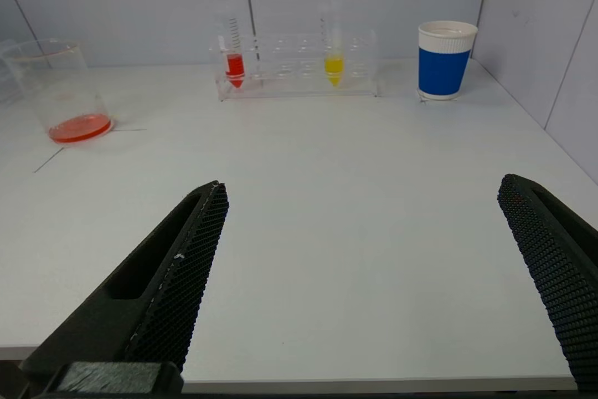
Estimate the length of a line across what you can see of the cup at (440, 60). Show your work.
Physical size ≈ 6.2 cm
Endpoints: (419, 60), (467, 60)
Size in the image = 467 - 419 = 48 px
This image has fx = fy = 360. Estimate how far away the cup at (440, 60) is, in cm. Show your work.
Distance = focal length × physical size / size in the image = 360 × 6.2 / 48 = 46.5 cm
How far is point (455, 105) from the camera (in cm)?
50.5
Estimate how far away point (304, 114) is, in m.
0.49
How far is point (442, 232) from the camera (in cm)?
30.7
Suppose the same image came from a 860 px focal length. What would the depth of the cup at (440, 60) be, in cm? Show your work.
Distance = focal length × physical size / size in the image = 860 × 6.2 / 48 = 111.1 cm
